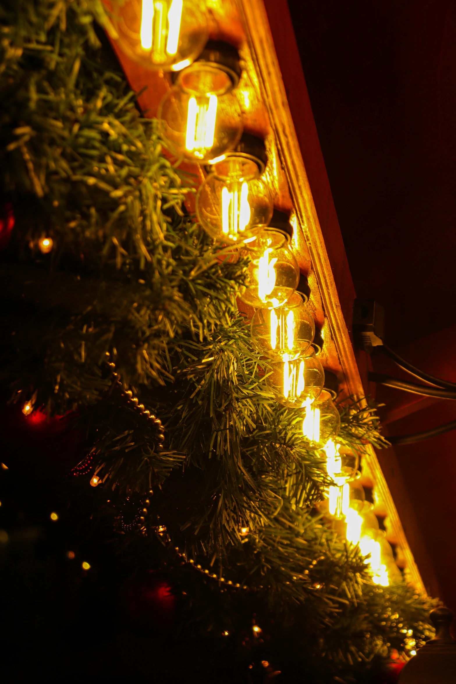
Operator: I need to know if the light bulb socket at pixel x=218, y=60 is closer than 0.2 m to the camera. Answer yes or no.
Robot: No
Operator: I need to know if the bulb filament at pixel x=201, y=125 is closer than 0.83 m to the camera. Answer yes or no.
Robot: Yes
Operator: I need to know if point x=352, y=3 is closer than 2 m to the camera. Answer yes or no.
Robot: Yes
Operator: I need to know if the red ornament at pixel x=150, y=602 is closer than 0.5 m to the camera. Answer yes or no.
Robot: No
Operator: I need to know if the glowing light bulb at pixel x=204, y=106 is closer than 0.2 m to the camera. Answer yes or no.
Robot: No
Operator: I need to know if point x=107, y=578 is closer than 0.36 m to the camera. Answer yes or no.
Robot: No
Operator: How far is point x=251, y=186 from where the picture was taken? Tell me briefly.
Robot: Depth: 0.516 m.
